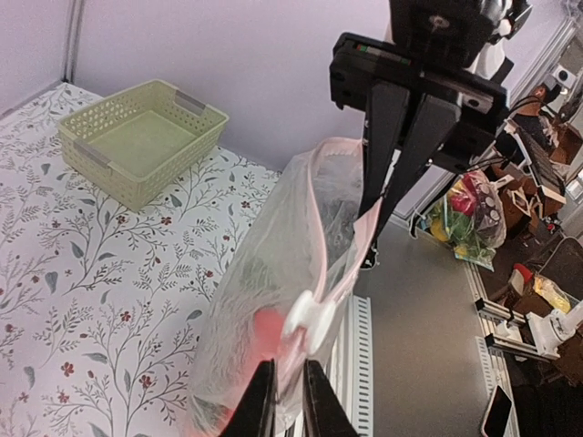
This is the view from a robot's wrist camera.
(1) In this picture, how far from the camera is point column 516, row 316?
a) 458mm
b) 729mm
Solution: b
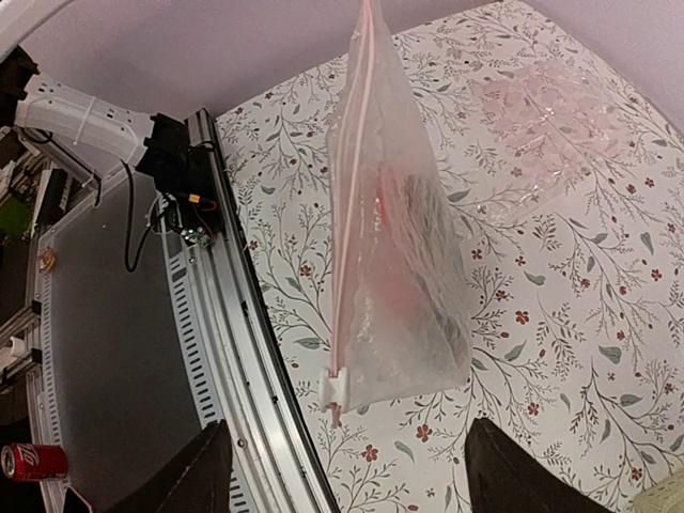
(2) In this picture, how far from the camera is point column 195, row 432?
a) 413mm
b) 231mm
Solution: a
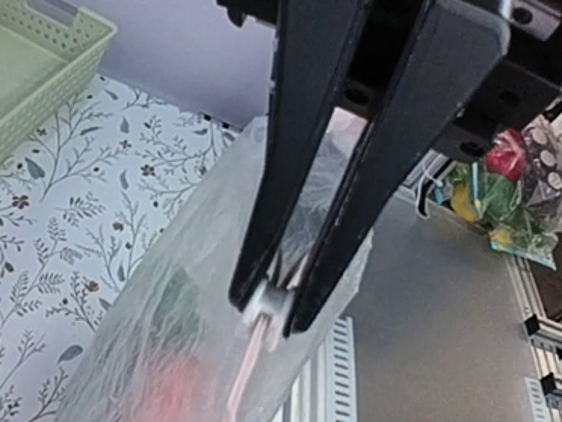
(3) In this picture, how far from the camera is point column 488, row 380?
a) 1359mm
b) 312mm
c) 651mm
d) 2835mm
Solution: c
